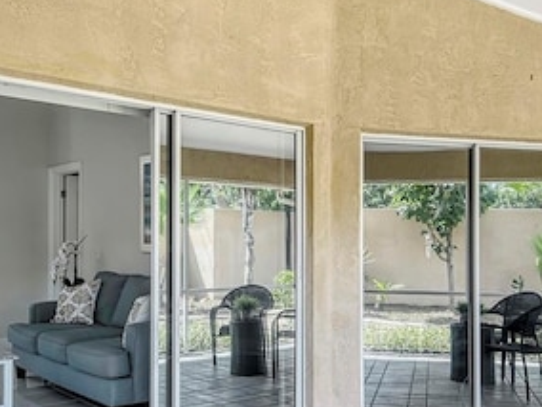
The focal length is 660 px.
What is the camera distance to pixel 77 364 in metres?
5.25

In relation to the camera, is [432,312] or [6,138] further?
[6,138]

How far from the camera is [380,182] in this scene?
485 centimetres

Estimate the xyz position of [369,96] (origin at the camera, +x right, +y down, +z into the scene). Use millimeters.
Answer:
(693, -740, 4615)

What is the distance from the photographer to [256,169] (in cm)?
439

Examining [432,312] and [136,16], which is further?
[432,312]

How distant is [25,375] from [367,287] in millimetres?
3753

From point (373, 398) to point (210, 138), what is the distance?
221cm

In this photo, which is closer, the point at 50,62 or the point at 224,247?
the point at 50,62

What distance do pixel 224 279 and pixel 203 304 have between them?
222mm

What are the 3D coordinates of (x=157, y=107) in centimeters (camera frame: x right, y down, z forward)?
(-63, -53, 384)

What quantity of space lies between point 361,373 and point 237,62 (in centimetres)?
227

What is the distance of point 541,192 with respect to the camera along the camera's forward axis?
5.11 m

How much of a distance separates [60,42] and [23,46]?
18 cm

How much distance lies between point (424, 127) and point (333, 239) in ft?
3.47

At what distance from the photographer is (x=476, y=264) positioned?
16.2 ft

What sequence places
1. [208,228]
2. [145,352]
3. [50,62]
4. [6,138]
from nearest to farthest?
[50,62] < [208,228] < [145,352] < [6,138]

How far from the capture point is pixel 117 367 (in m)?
4.90

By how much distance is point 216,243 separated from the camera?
13.9ft

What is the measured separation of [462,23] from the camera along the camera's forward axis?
4.80m

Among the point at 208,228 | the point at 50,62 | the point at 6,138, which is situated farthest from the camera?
the point at 6,138

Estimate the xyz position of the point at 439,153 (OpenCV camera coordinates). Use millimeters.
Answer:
(1291, -376, 4971)

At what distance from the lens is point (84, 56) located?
3.50 meters
